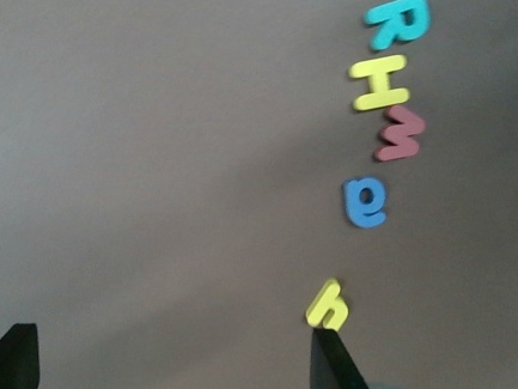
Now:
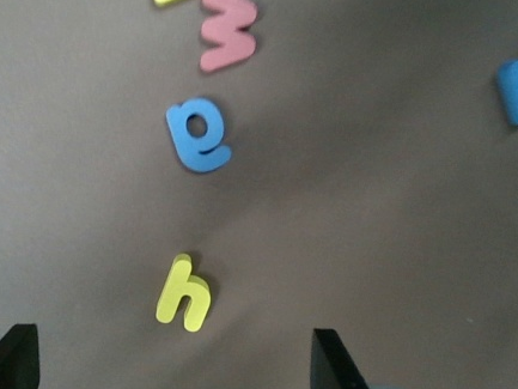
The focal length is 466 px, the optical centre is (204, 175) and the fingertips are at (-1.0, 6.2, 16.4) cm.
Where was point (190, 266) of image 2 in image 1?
[339, 289]
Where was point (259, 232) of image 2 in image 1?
[390, 274]
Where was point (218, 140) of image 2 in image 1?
[378, 208]
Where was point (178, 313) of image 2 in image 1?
[323, 320]
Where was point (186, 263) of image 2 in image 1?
[336, 287]
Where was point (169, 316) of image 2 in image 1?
[316, 320]
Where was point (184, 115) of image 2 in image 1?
[360, 187]
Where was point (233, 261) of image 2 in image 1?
[368, 291]
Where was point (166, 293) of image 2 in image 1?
[318, 305]
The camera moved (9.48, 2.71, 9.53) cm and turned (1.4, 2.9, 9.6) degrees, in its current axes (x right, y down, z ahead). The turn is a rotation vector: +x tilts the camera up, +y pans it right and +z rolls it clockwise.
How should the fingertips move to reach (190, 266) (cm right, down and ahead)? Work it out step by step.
Same point in image 1: (339, 289)
Lens distortion: small
Without the rotation = (339, 289) rotated by (-1.4, -2.9, -9.6) degrees = (332, 277)
Shift in x = 332 - 190 = 142 px
Pixels from centre = 332 - 204 = 128 px
Depth = (focal length × move right - pixels from centre × move ahead) / shift = (466 × 9.48 - 128 × 9.53) / 142 = (4417.68 - 1219.84) / 142 = 3197.84 / 142 = 22.5 cm
Right of the camera = (x - centre x) × depth / focal length = (190 - 204) × 22.5 / 466 = -0.7 cm
Down from the camera = (y - centre y) × depth / focal length = (266 - 175) × 22.5 / 466 = 4.4 cm
From the fingertips = (right, down, depth) - fingertips = (-0.7, 4.4, 22.5) - (-1.0, 6.2, 16.4) = (0.3, -1.8, 6.1) cm
Between the fingers? no
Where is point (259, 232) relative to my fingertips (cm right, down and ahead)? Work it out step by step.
Same point in image 1: (390, 274)
Lens distortion: small
Without the rotation = (390, 274) rotated by (-1.4, -2.9, -9.6) degrees = (379, 254)
Shift in x = 379 - 259 = 120 px
Pixels from centre = 379 - 204 = 175 px
Depth = (focal length × move right - pixels from centre × move ahead) / shift = (466 × 9.48 - 175 × 9.53) / 120 = (4417.68 - 1667.75) / 120 = 2749.93 / 120 = 22.9 cm
Right of the camera = (x - centre x) × depth / focal length = (259 - 204) × 22.9 / 466 = 2.7 cm
Down from the camera = (y - centre y) × depth / focal length = (232 - 175) × 22.9 / 466 = 2.8 cm
From the fingertips = (right, down, depth) - fingertips = (2.7, 2.8, 22.9) - (-1.0, 6.2, 16.4) = (3.7, -3.4, 6.5) cm
Between the fingers? no
